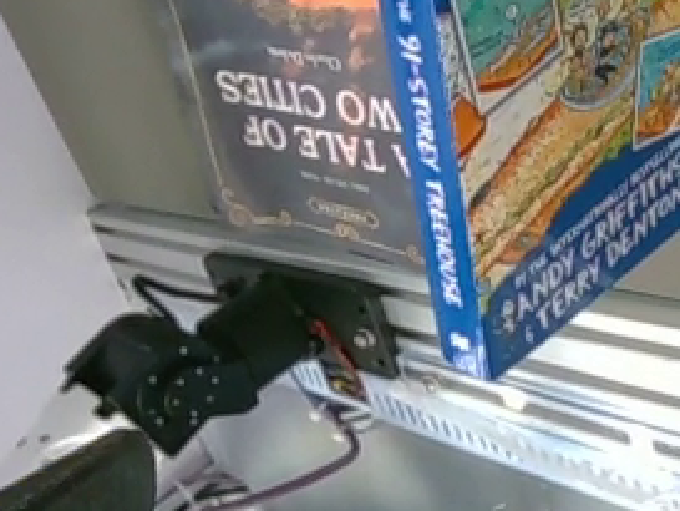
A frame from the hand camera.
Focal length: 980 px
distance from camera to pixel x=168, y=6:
41.1 cm
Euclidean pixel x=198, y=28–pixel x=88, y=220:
53.9 cm
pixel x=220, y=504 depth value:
100.4 cm
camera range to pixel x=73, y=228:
90.9 cm
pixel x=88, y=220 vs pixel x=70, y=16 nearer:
pixel x=70, y=16
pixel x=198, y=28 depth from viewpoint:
40.8 cm
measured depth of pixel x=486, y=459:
60.6 cm
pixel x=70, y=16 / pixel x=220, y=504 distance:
50.9 cm
